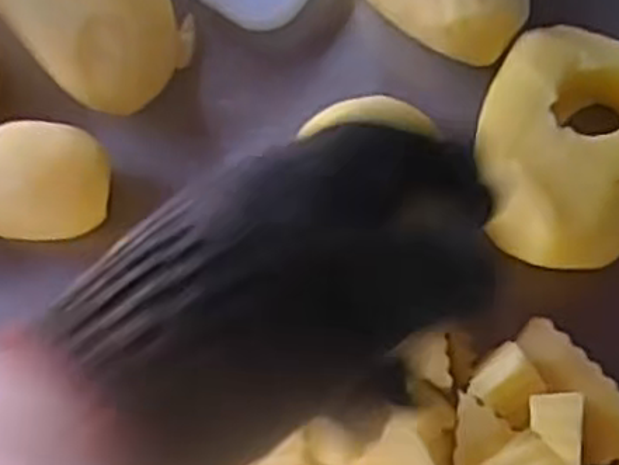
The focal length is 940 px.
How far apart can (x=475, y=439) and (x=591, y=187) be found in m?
0.102

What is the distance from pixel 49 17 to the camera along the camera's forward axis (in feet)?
1.294

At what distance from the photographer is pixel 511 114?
0.345 m

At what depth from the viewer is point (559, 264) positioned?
13.54 inches

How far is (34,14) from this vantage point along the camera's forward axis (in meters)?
0.398

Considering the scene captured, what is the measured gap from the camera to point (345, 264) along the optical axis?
20.3 cm

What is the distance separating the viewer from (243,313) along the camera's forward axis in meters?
0.192

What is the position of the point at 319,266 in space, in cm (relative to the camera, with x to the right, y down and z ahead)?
(0.2, 0.7, 20.0)

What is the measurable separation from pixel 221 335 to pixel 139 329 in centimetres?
1.6

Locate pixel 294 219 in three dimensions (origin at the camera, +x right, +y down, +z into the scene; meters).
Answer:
(-0.003, -0.002, 0.201)

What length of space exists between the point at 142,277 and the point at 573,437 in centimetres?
19.4

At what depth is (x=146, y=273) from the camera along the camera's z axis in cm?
19.5

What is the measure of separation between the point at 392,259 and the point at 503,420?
0.522 feet

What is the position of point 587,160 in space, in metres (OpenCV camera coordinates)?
(0.101, -0.026, 0.334)

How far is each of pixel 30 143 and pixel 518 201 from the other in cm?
19.5

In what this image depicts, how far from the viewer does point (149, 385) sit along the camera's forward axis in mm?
183

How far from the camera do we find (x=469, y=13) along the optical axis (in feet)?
1.181
